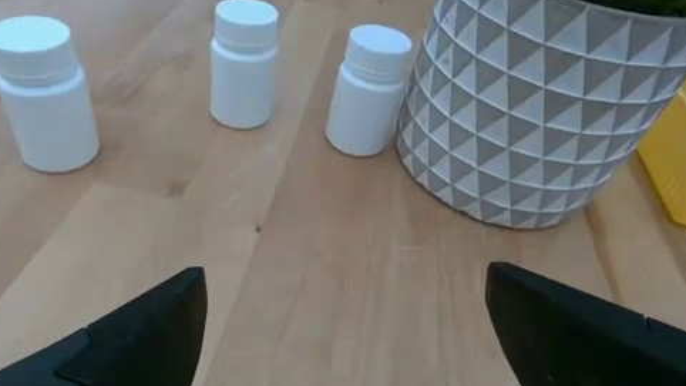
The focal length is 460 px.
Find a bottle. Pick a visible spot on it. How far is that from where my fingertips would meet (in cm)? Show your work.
Where the fingertips would meet: at (343, 279), depth: about 11.0 cm
Bottle: at (39, 79), depth: about 20.9 cm
Ahead = object depth - fingertip depth = 20.9 - 11.0 = 9.9 cm
Right of the fingertips: about -13.0 cm
Down from the fingertips: about -7.4 cm
Distance = sqrt(ahead^2 + right^2 + down^2) = sqrt(9.9^2 + (-13.0)^2 + (-7.4)^2) = 17.9 cm
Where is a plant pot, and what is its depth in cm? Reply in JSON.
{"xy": [548, 74], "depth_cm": 20.1}
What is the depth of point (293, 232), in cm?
24.1
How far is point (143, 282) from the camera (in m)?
0.206
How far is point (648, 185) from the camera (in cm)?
31.6
